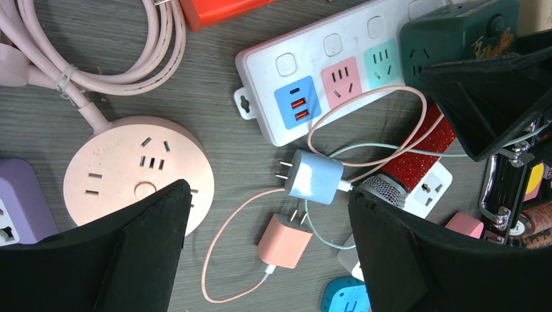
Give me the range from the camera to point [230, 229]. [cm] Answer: 27.4 cm
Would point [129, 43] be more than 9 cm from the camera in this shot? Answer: yes
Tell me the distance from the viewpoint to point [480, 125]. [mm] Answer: 183 mm
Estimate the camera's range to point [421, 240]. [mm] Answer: 77 mm
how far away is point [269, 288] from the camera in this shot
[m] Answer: 0.316 m
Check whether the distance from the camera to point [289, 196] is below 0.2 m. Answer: no
